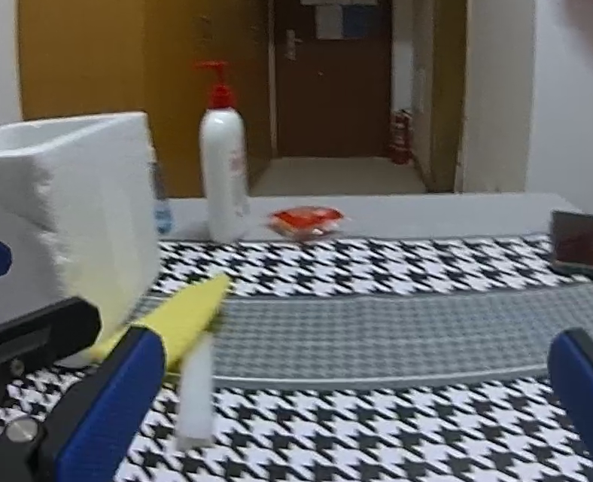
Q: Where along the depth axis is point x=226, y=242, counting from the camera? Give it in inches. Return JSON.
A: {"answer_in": 20.3}
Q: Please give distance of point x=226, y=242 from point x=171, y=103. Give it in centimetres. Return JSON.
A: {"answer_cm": 137.6}
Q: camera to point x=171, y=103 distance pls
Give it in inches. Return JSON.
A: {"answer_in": 67.5}
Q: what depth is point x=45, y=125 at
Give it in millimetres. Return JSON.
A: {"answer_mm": 402}
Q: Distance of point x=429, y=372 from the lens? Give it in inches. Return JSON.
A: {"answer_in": 11.7}
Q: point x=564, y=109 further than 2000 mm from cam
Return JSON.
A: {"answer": false}
